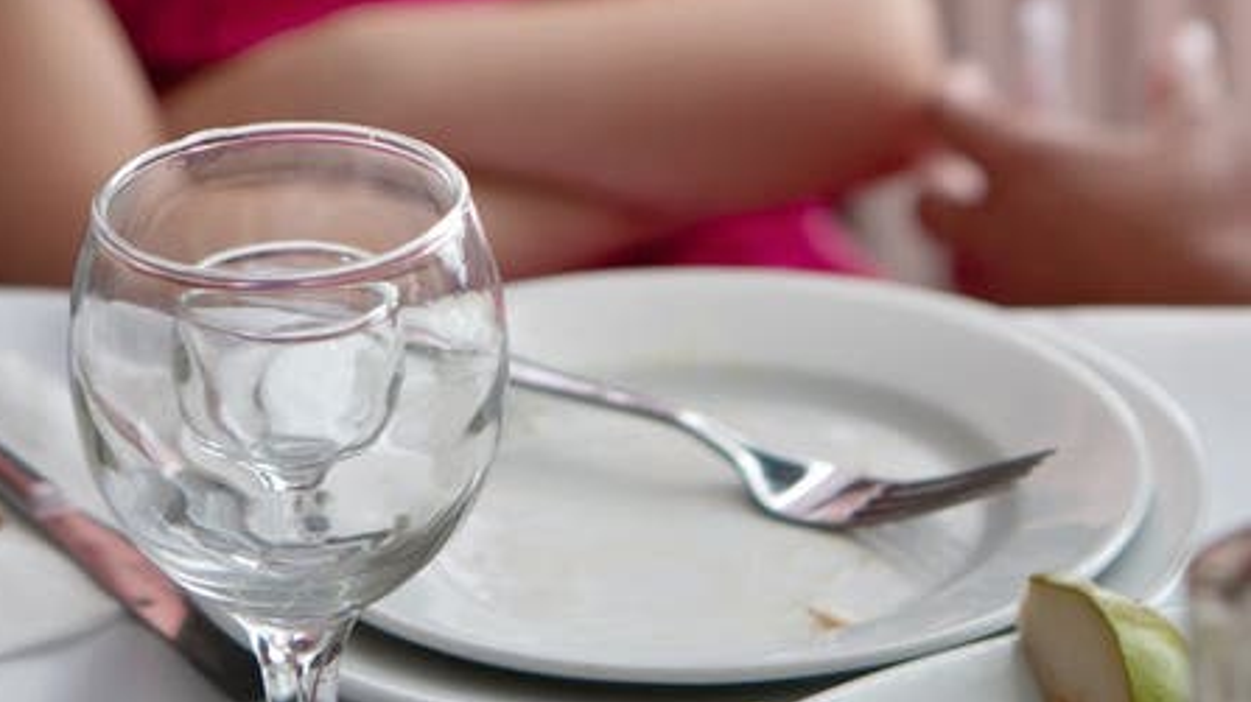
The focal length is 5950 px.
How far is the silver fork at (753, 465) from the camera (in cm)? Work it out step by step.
Endpoints: (509, 383), (1034, 472)
Actual span ≈ 11.8 cm
Span in pixels = √((1034 - 509)² + (472 - 383)²) = 532 px
Distance from the camera = focal length · actual span / span in pixels = 5950 · 11.8 / 532 = 132.0 cm
